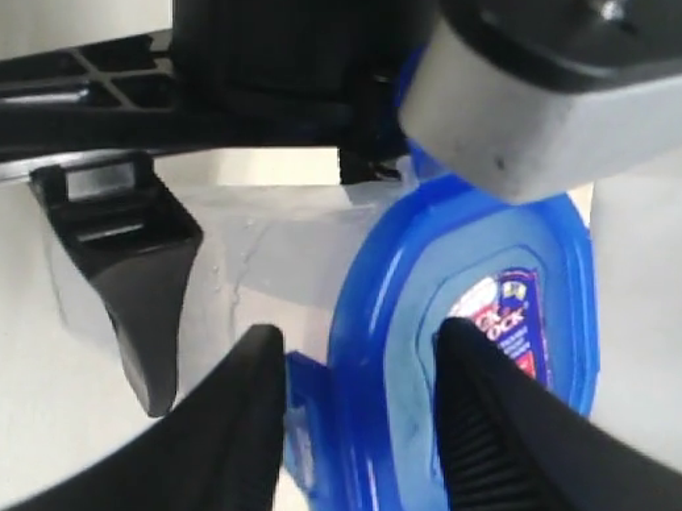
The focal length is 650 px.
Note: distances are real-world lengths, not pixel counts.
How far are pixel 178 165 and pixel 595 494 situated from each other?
198 millimetres

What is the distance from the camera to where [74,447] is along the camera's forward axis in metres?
0.23

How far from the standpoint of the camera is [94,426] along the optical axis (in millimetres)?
230

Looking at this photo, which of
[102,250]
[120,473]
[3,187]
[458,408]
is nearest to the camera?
[120,473]

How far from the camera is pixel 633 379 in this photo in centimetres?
53.1

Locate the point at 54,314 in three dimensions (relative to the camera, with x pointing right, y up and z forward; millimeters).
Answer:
(-94, -19, 214)

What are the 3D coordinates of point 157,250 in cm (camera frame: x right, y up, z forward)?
(-3.5, 0.1, 12.5)

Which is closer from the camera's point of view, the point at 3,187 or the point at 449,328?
the point at 449,328

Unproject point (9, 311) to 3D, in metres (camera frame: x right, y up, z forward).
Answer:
(-0.104, -0.017, 0.205)

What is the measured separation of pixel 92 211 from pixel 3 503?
13.9 centimetres

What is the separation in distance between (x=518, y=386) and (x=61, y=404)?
17.8 cm

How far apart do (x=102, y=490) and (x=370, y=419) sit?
5.9cm

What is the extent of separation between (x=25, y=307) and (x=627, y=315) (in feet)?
1.45

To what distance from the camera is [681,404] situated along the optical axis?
0.51 m

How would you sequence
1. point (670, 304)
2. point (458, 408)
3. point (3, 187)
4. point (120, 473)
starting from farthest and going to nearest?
point (670, 304)
point (3, 187)
point (458, 408)
point (120, 473)

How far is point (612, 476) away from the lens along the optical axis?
68 mm

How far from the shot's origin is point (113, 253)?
12.3 centimetres

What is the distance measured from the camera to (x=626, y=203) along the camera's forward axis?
48.3cm

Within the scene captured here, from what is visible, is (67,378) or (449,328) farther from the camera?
(67,378)

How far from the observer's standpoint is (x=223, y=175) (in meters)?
0.25

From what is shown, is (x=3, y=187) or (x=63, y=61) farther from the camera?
(x=3, y=187)

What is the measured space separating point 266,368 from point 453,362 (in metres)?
0.03

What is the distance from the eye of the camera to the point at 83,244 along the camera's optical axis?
0.401 feet
